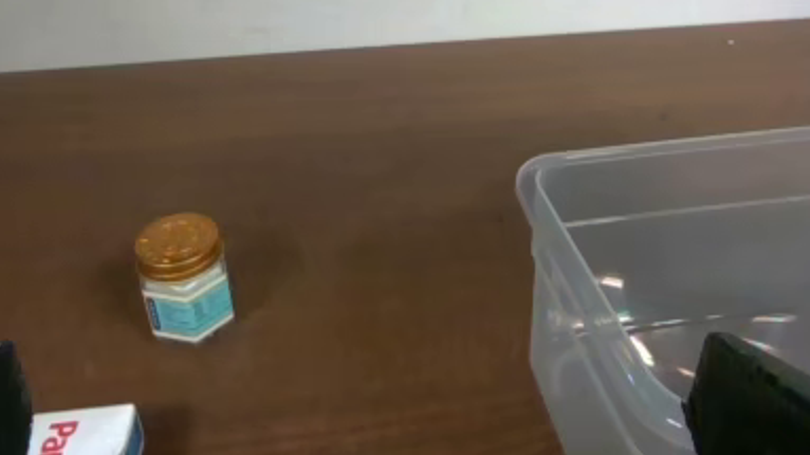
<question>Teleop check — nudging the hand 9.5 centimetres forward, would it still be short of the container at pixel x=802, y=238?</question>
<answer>Yes.</answer>
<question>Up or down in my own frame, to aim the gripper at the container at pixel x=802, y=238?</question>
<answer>Down.</answer>
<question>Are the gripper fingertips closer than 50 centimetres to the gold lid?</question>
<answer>Yes.</answer>
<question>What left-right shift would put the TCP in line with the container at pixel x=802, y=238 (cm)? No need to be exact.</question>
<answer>Right: 20 centimetres.</answer>
